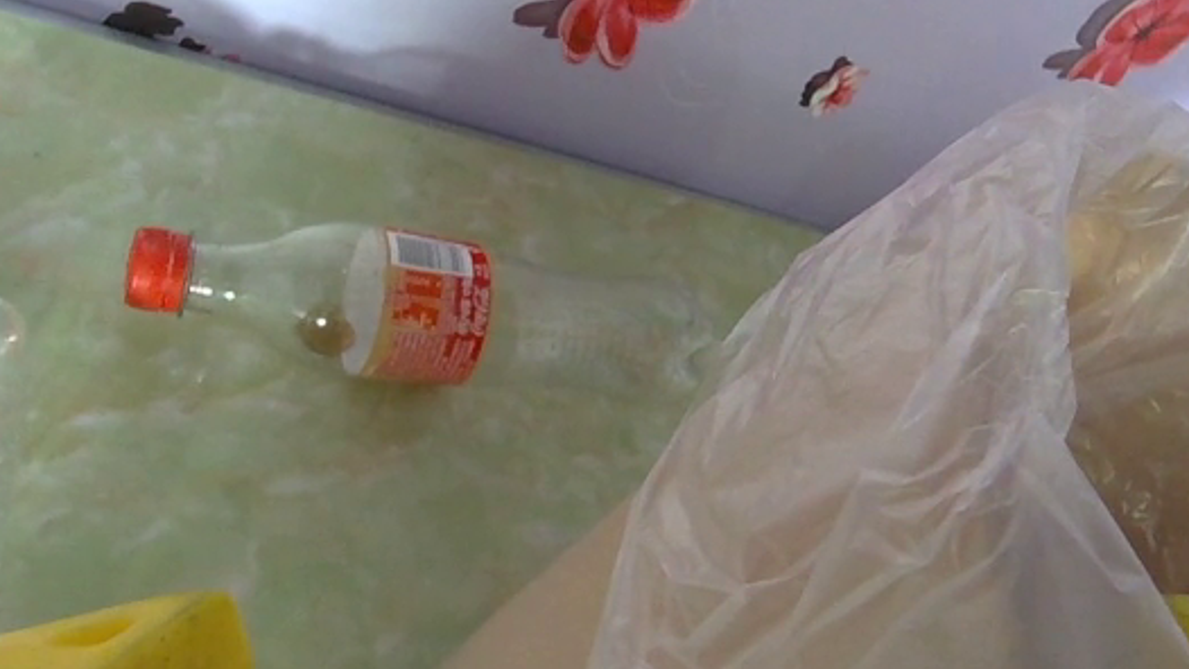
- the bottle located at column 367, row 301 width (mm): 58
